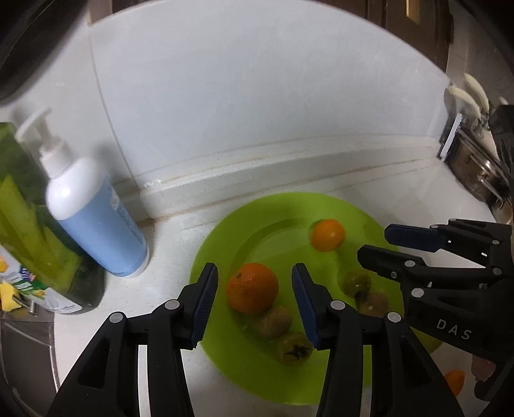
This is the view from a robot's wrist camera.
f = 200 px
Operator: Camera directions only: what left/right, up/down and forward/back move takes the large orange at [252, 287] to the green plate at [225, 250]? A rough figure will do.
Robot: Left by 1 in, up by 1 in, forward by 2 in.
Operator: Is the large orange at [252, 287] narrow enough relative to a 0.71 in gripper opening?
Robot: No.
